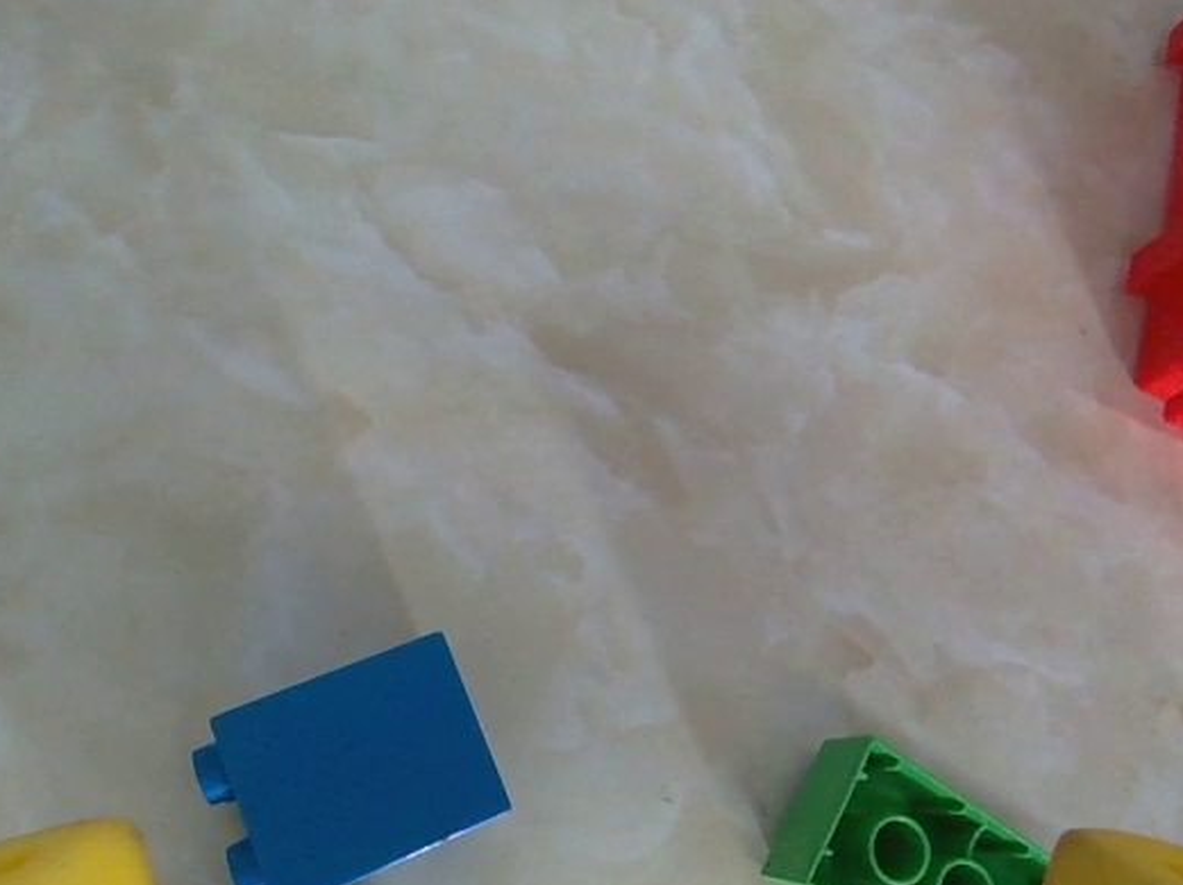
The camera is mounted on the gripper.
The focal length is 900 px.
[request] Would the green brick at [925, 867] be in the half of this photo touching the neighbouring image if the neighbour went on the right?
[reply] yes
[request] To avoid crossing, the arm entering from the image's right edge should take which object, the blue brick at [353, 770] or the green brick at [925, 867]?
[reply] the green brick
